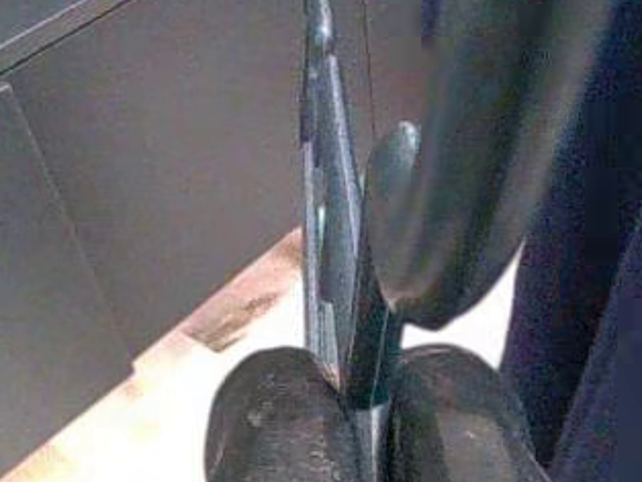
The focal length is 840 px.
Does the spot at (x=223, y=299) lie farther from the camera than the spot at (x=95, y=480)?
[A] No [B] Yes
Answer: [B]
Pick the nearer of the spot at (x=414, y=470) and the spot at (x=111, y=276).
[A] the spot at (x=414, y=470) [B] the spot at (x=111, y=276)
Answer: [A]
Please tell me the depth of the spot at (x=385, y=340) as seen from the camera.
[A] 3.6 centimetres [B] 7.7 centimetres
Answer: [B]
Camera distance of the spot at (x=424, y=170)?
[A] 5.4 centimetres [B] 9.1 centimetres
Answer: [A]
